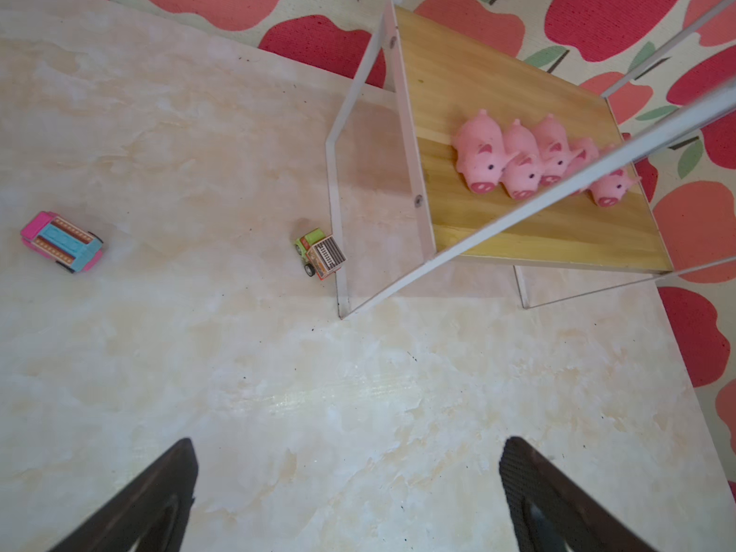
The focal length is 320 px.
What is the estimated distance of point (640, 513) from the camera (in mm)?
446

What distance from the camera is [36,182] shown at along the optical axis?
239 mm

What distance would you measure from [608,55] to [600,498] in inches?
23.42

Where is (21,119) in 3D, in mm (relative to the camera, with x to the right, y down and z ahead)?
(-291, -123, 245)

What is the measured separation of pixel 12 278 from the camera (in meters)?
0.217

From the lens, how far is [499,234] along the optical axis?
222mm

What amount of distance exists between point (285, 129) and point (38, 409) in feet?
1.051

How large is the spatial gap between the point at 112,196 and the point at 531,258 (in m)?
0.344

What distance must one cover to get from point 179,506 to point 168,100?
1.158 feet

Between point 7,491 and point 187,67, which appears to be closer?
point 7,491

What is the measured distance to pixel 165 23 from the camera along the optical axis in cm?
32.9

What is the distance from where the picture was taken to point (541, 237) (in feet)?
0.800

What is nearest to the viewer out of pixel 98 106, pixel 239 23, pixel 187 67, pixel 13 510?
pixel 13 510

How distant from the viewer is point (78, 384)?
8.58 inches

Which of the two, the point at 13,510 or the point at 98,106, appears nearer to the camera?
the point at 13,510

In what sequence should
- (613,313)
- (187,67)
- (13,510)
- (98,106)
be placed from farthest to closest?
(613,313) > (187,67) > (98,106) > (13,510)

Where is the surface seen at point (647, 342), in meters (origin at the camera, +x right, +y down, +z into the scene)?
(0.485, 0.108, 0.579)

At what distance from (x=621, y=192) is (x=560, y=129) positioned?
85 millimetres

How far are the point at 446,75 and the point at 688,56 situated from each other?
22.29 inches

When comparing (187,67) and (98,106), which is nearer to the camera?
(98,106)

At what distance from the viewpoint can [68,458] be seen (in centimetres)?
20.6

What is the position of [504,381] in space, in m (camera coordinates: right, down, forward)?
(0.168, 0.123, 0.404)

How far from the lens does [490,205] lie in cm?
22.7
